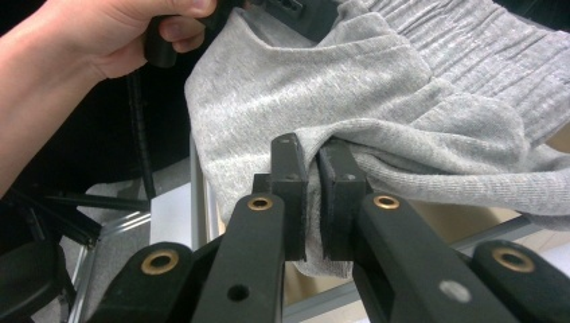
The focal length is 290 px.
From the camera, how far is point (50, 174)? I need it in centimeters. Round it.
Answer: 112
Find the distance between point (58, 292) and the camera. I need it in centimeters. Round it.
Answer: 30
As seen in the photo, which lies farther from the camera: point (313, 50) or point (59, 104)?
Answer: point (59, 104)
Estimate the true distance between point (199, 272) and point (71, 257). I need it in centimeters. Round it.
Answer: 150
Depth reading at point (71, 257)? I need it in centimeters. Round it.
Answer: 122
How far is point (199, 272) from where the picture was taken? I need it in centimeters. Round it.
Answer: 6
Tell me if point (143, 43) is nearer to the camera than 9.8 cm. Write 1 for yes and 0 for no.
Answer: 0
